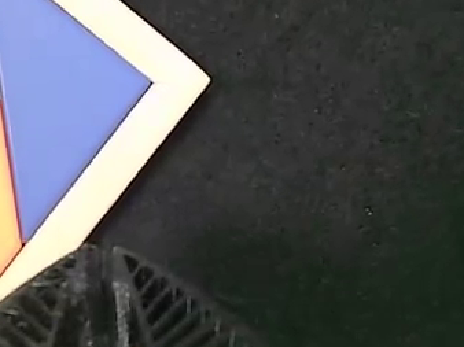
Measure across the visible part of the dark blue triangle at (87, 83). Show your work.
True span ≈ 3.4 cm
Edge pixels: (1, 96), (143, 75)
Span in the image = √((143 - 1)² + (96 - 75)²) = 144 px
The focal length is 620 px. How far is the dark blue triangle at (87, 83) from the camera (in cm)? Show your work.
Depth = focal length · true span / span in the image = 620 · 3.4 / 144 = 14.6 cm
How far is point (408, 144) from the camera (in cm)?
15.8
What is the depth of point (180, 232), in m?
0.16
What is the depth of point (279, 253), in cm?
15.9
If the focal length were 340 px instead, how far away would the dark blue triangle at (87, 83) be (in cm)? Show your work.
Depth = focal length · true span / span in the image = 340 · 3.4 / 144 = 8.0 cm
